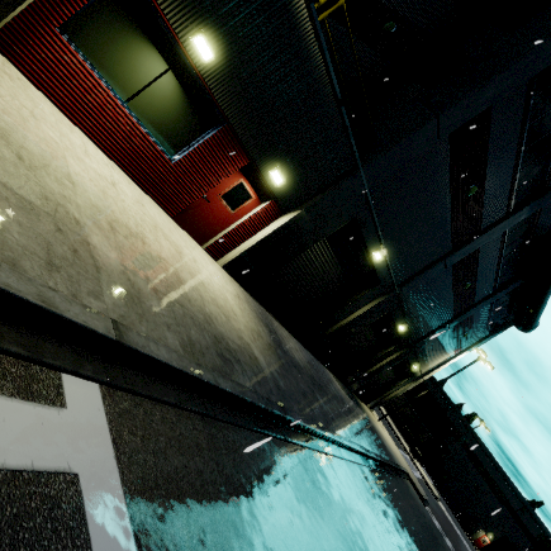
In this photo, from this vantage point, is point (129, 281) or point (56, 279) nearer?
point (56, 279)

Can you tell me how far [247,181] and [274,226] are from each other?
1703mm

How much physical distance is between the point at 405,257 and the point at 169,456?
14492mm

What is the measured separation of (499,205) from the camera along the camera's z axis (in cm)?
1712

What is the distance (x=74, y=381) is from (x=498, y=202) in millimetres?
17611

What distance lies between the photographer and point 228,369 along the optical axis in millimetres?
7005

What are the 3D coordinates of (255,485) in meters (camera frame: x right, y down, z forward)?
(-0.29, 3.10, 5.67)

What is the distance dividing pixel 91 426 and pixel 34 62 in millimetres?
6453

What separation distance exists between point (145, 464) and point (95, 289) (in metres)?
2.01

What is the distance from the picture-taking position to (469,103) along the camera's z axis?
11.8 m

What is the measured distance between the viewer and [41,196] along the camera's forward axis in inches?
194

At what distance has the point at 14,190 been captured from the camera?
14.7 feet

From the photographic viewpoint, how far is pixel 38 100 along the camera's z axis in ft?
22.9

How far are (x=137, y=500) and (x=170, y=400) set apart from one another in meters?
1.55

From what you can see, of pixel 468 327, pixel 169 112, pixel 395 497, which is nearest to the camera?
pixel 169 112

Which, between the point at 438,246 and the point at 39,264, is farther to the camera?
the point at 438,246

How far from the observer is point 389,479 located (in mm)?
19053

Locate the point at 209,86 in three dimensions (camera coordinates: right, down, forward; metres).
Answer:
(-1.32, -3.75, 8.65)

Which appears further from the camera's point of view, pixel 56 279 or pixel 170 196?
pixel 170 196

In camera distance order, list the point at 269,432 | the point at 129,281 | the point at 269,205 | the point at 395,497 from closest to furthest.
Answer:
1. the point at 129,281
2. the point at 269,432
3. the point at 269,205
4. the point at 395,497

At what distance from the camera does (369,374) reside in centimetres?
2494

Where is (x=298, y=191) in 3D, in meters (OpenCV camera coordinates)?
(0.66, -2.29, 11.71)

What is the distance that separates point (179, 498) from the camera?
397cm
